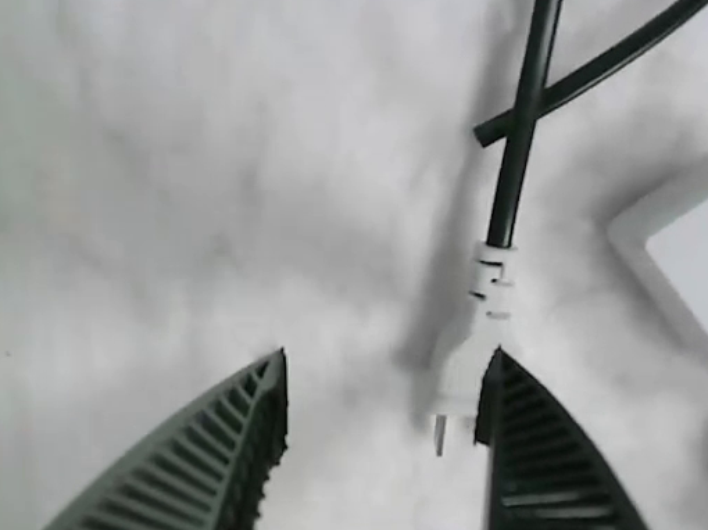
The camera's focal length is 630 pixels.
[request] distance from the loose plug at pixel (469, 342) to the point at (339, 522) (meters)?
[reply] Around 0.066 m, point to point.
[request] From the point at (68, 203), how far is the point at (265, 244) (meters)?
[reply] That's roughly 0.049 m.
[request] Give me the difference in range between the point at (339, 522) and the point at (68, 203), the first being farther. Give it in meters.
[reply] Roughly 0.025 m.
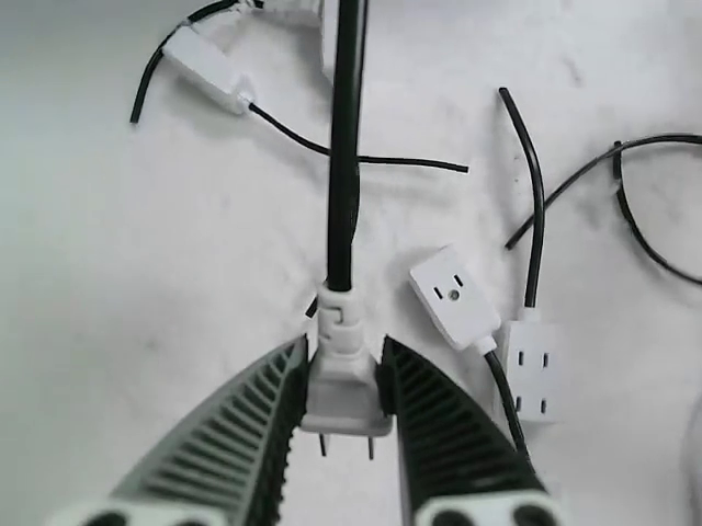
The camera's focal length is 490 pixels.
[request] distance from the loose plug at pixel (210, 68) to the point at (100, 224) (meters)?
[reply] Around 0.118 m, point to point.
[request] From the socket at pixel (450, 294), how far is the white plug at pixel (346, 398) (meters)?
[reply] That's roughly 0.158 m.
